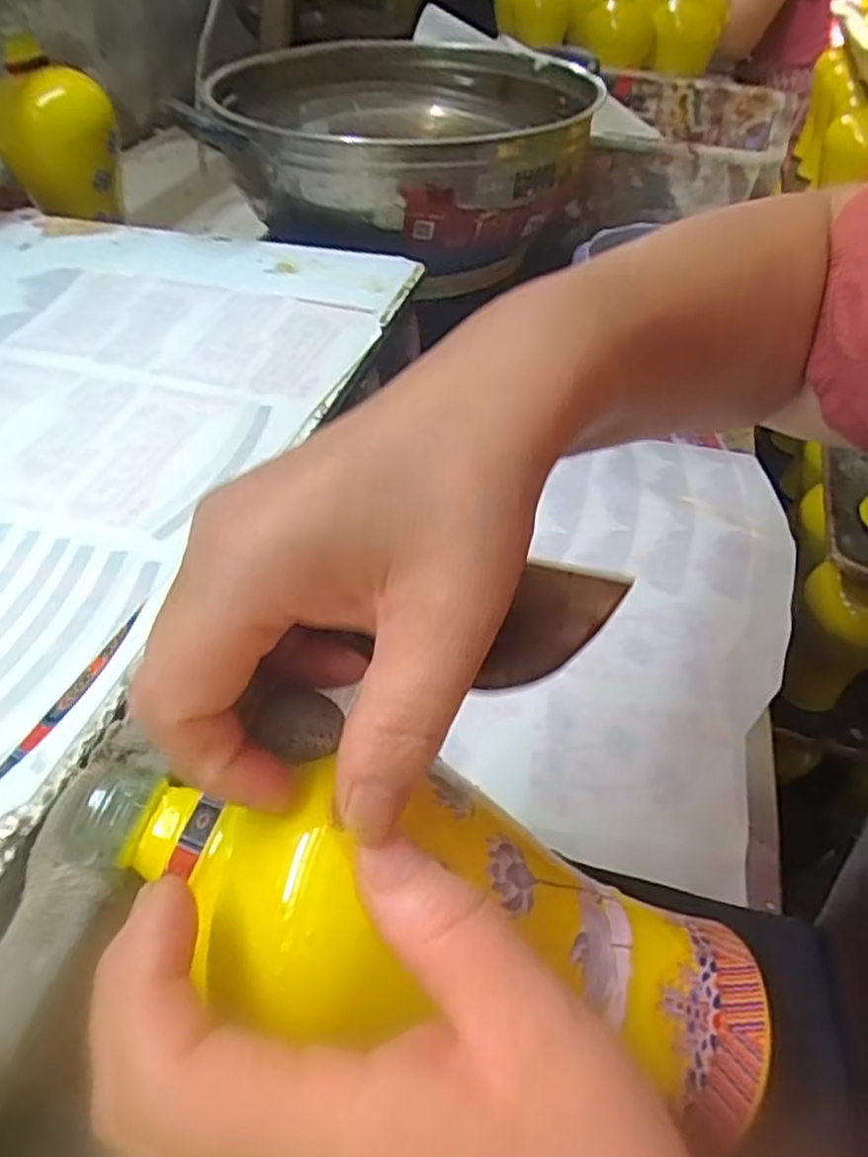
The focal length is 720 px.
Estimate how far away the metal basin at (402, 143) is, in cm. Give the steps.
Edge pixels: (201, 127), (578, 176)
True size ≈ 33.2 cm
Size in pixels = √((578 − 201)² + (176 − 127)²) = 380 px
Distance = focal length × true size ÷ size in pixels = 720 × 33.2 ÷ 380 = 62.9 cm
